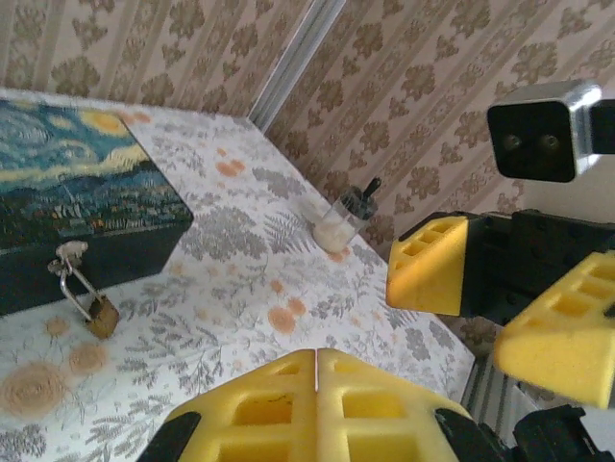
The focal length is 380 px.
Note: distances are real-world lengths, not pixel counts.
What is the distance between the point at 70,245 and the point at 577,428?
513mm

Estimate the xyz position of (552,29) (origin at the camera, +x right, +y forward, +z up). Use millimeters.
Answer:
(394, 605, 330)

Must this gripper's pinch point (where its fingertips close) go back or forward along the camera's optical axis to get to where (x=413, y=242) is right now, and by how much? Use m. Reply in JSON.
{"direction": "forward", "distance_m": 0.109}

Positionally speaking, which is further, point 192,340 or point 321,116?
point 321,116

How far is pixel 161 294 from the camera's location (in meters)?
0.398

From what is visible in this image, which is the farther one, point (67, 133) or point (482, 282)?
point (67, 133)

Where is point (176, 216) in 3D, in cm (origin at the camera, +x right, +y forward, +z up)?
(-13.2, 36.5, 1.5)

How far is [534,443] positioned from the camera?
1.323 feet

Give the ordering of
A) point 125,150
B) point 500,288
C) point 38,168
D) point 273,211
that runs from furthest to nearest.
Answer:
point 273,211 > point 125,150 > point 38,168 > point 500,288

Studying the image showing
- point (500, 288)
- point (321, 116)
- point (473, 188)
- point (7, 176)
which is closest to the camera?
point (500, 288)

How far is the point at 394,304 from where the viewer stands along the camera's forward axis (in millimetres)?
186

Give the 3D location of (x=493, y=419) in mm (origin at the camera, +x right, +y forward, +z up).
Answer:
(289, 586, -296)

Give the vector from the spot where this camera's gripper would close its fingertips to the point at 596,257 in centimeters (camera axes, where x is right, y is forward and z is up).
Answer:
(11.4, 5.6, 2.4)

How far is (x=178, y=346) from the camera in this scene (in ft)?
1.199

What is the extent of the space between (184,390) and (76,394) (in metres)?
0.086

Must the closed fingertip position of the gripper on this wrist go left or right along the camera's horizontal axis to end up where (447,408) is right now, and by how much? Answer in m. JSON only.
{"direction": "right", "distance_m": 0.022}

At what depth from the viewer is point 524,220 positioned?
0.196 metres

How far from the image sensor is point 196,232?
498mm

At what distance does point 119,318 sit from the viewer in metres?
0.351

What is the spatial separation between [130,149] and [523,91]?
368 mm

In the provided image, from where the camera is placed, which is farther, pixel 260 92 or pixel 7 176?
pixel 260 92

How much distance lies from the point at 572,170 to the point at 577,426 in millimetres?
363

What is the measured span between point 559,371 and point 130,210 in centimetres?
33.2

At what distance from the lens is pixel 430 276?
19.6 centimetres

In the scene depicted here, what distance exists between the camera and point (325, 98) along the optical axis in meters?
0.835

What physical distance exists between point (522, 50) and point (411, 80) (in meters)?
0.191

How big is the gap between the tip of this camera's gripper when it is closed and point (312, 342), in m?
0.399
